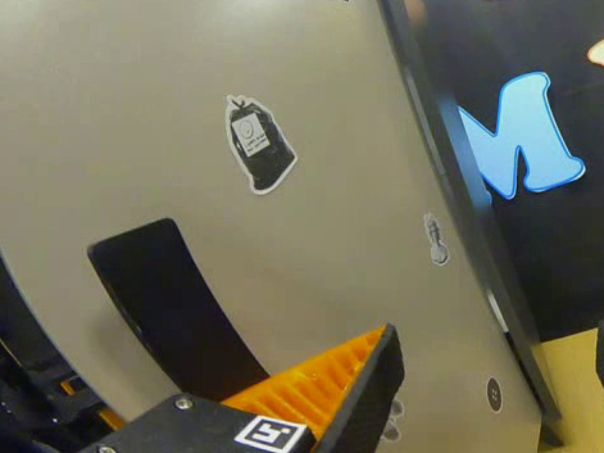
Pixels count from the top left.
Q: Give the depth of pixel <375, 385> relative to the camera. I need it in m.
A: 0.128 meters
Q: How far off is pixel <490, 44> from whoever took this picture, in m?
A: 0.856 meters
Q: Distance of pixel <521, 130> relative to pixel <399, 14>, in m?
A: 0.617 meters
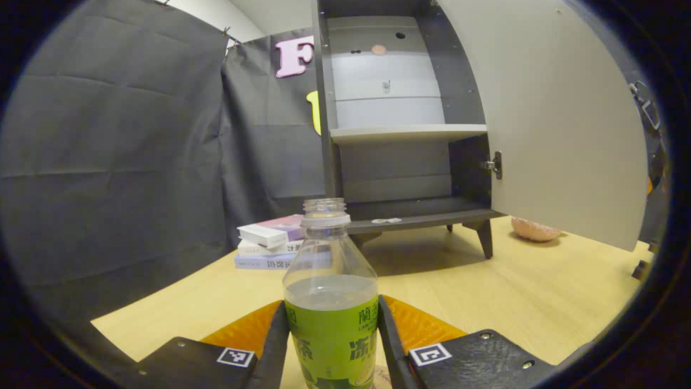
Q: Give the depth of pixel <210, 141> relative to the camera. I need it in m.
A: 0.930 meters
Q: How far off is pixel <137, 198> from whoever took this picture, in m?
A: 0.585 meters
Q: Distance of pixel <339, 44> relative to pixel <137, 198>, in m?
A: 1.000 meters
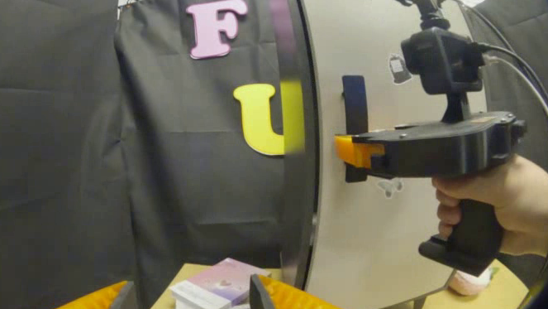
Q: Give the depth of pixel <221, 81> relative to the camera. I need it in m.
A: 1.004 meters
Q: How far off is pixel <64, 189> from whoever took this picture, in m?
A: 0.653 meters
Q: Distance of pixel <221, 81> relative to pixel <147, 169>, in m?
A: 0.499 meters
